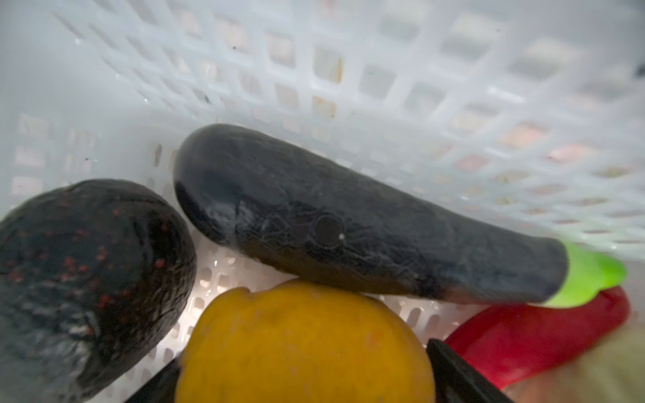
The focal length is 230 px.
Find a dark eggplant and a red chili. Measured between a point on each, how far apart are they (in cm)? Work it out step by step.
Dark eggplant: pixel (339, 230), depth ≈ 6.8 cm
Red chili: pixel (514, 342), depth ≈ 9.1 cm
Offset across the image ≈ 8.6 cm
Depth offset = 9.1 − 6.8 = 2.3 cm
Distance = √(offset across the image² + depth offset²) = √(8.6² + 2.3²) = 8.9 cm
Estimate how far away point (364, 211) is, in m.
0.072
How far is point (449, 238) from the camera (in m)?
0.073
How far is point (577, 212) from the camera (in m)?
0.063
